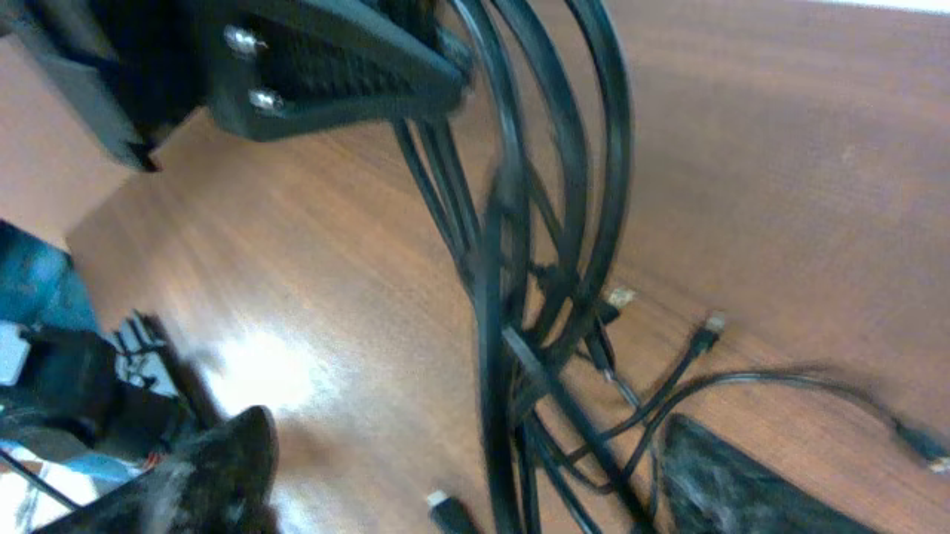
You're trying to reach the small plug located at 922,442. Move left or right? right
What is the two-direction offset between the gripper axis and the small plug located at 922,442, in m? 0.265 right and 0.141 down
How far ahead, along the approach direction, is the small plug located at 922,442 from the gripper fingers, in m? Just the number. 0.143
